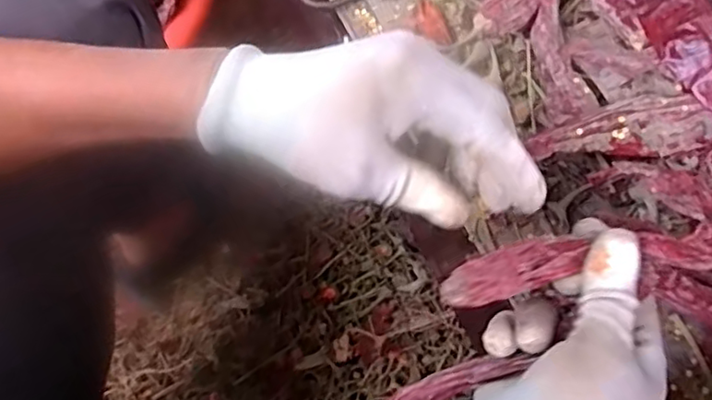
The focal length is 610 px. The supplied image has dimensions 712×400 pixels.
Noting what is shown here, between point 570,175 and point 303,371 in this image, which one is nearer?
point 570,175

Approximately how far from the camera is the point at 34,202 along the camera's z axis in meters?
0.385

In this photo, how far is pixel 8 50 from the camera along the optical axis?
0.291 m

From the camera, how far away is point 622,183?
1.277 feet

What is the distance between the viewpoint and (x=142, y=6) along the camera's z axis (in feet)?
1.221

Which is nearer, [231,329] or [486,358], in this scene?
[486,358]

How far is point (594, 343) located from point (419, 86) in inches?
5.21

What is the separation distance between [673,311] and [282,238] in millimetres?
423

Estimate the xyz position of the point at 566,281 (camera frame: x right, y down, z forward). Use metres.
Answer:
(0.101, 0.039, 0.294)

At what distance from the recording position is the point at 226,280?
68.4cm

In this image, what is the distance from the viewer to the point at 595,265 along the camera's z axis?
0.921ft

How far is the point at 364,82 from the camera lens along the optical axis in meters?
0.261

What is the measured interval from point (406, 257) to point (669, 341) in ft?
1.065

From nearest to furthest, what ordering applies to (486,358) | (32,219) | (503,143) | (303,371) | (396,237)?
(503,143) < (486,358) < (32,219) < (303,371) < (396,237)

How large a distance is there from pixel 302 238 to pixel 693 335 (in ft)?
1.358

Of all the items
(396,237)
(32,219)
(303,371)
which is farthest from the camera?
(396,237)

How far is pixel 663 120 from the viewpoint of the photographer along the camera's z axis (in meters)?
0.373

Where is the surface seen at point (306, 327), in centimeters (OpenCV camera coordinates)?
(-5.2, 13.4, 64.4)

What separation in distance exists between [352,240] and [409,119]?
43.2cm

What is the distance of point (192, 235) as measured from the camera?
0.704 meters

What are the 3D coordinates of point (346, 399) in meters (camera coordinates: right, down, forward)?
(-0.010, 0.210, 0.646)

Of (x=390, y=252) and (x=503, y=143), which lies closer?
(x=503, y=143)

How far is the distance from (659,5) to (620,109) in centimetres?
6.4
